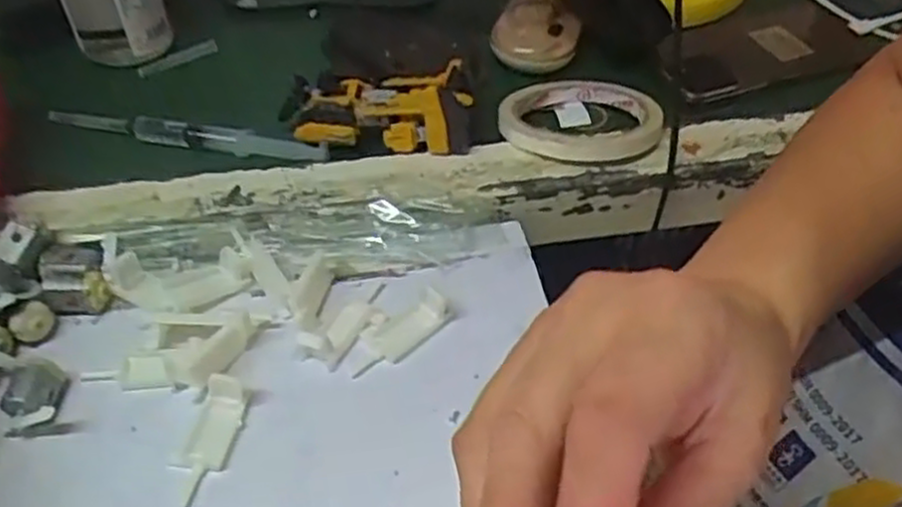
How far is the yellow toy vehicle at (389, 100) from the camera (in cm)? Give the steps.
Opposite edges: (279, 118), (474, 97)
Real size: about 11.9 cm
Size in pixels = sqrt((474 - 279)^2 + (118 - 97)^2) = 196 px
Focal length: about 790 px
Depth = focal length * real size / size in pixels = 790 * 11.9 / 196 = 48.0 cm
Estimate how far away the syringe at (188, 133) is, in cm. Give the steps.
Opposite edges: (47, 115), (329, 155)
Real size: about 17.1 cm
Size in pixels = sqrt((329 - 47)^2 + (155 - 115)^2) = 285 px
Depth = focal length * real size / size in pixels = 790 * 17.1 / 285 = 47.4 cm
